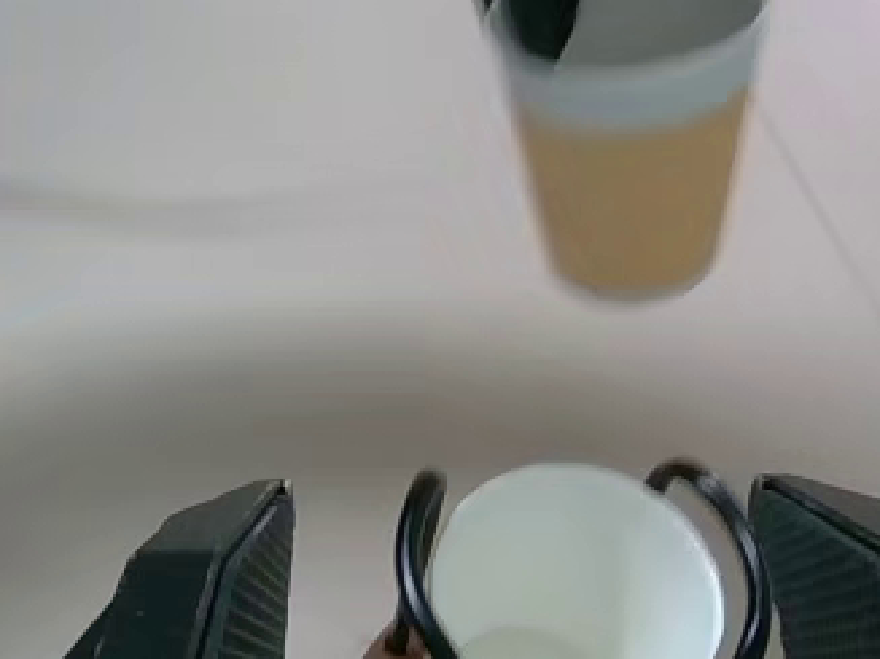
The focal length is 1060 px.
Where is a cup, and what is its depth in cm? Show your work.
Pixel: (625, 122)
Edges: (506, 86), (741, 132)
Apparent size = sqrt((741 - 506)^2 + (132 - 86)^2) = 239 px
Actual size: about 6.1 cm
Distance from the camera = focal length * actual size / apparent size = 1060 * 6.1 / 239 = 27.1 cm
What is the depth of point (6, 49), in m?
0.519
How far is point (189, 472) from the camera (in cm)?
39.1
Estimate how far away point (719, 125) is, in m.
0.261
